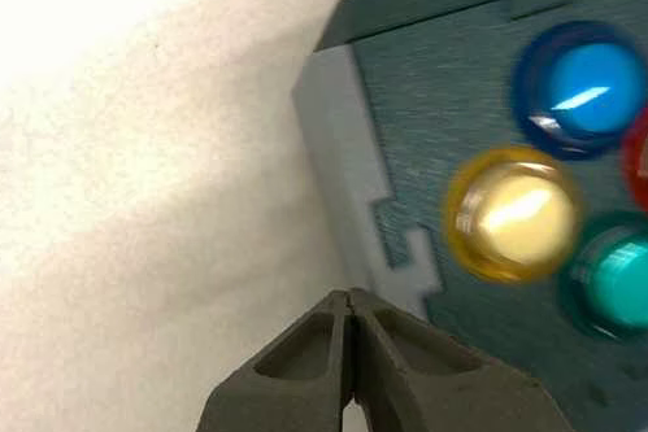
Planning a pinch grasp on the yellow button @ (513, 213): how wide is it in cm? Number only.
3
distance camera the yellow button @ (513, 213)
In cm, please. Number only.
14
